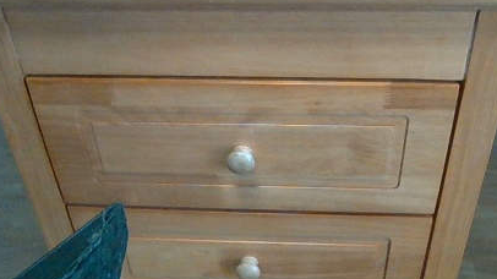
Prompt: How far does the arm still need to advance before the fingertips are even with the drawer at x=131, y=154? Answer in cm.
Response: 32.7 cm

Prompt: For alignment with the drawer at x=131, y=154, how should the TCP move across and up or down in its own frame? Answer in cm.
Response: 15.8 cm left and 22.0 cm down

